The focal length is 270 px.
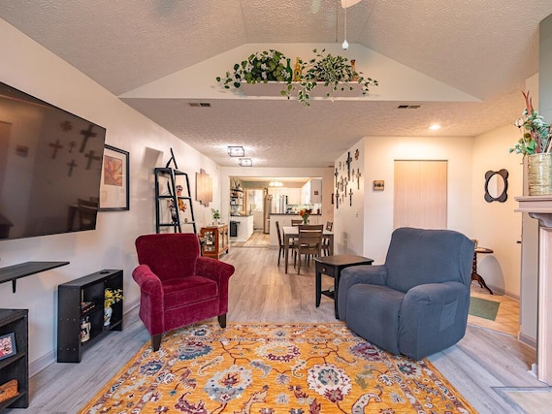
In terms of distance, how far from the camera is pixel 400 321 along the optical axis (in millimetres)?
2110

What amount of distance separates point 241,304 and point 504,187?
3986 mm

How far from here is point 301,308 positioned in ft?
10.7

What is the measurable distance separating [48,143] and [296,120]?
263cm

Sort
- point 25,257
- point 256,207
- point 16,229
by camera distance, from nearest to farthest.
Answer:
1. point 16,229
2. point 25,257
3. point 256,207

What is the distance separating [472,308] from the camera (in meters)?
3.30

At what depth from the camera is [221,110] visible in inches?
127

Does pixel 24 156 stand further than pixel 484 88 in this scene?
No

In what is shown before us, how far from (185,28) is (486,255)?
4.95 metres

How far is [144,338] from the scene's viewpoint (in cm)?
254

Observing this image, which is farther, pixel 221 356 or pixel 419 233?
pixel 419 233

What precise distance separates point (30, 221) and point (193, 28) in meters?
2.01

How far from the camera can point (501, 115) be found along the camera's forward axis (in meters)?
3.41

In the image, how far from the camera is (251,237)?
420 inches

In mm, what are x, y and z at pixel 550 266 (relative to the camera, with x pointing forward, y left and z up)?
(1878, -1928, -415)

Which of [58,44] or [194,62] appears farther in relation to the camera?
[194,62]

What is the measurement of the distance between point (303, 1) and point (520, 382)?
3403 mm

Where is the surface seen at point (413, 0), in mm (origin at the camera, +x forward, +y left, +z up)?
(2141, -1099, 1646)

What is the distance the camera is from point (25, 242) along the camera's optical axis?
1.92 m

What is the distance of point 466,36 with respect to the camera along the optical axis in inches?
90.3

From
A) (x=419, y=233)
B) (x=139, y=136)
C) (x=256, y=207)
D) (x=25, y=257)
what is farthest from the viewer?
(x=256, y=207)

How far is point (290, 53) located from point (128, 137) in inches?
82.0

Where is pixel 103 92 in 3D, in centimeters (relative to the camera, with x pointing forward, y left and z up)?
(275, 174, 116)
